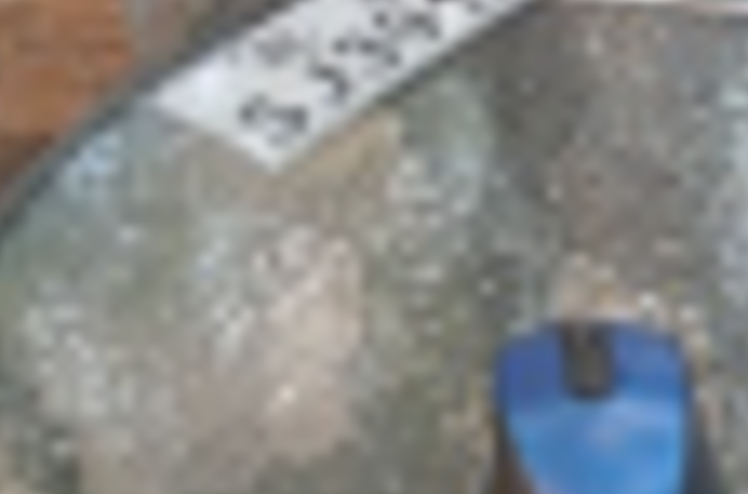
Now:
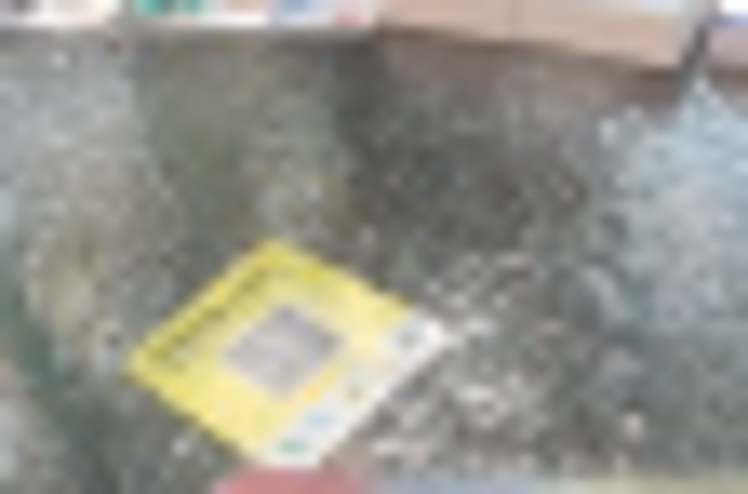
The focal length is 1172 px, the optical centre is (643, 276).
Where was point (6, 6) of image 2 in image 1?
out of view
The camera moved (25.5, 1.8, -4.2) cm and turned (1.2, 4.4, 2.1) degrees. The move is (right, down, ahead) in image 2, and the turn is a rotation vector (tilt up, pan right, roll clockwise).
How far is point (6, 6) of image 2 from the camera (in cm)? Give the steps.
Match in image 1: out of view, so can't triangulate
Depth ≈ 57.2 cm
